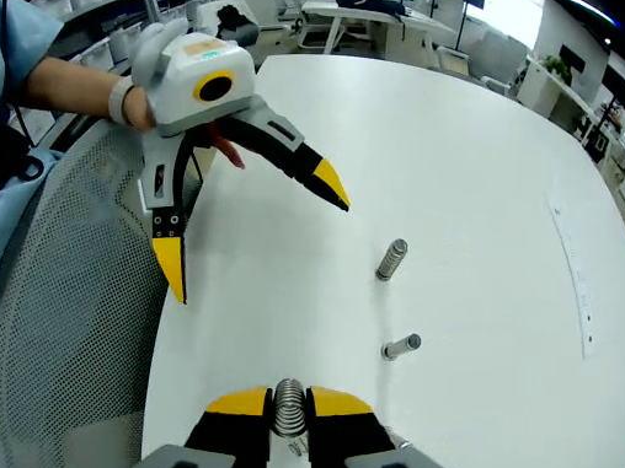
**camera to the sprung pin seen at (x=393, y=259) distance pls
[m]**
~0.216 m

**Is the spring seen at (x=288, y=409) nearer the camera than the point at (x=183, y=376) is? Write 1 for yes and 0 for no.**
1

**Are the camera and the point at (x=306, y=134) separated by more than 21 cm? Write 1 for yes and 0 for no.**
1

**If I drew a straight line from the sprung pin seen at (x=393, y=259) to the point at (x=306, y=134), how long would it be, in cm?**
~24.8 cm

